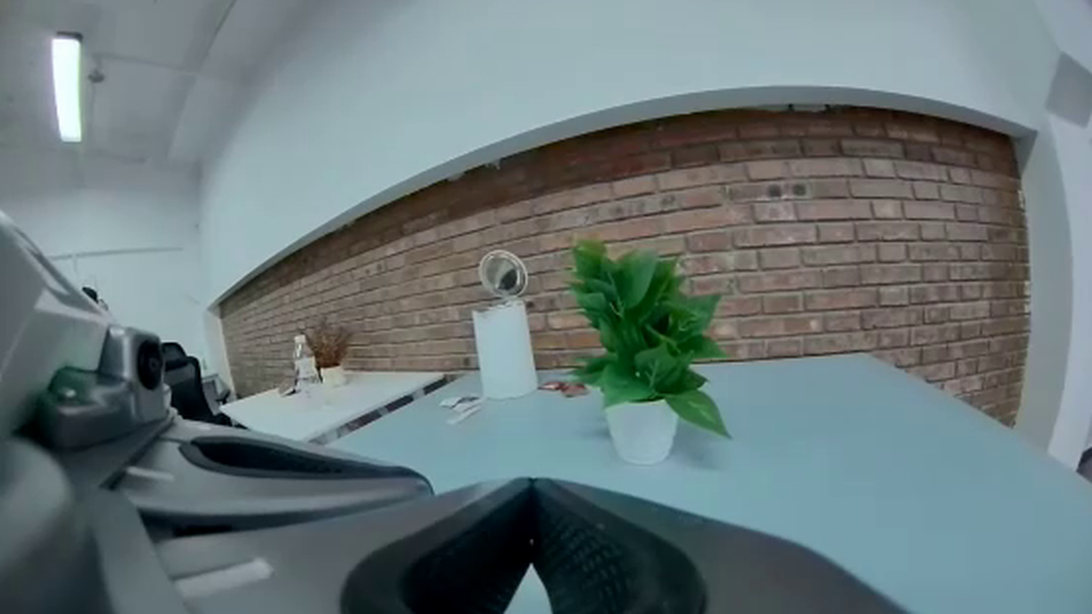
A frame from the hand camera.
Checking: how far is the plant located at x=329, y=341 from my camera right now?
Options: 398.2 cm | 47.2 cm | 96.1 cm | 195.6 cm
96.1 cm
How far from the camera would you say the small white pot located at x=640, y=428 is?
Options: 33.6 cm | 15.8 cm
33.6 cm
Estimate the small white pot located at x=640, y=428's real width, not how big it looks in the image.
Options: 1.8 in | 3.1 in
3.1 in
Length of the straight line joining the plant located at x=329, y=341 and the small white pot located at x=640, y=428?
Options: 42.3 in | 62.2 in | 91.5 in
42.3 in
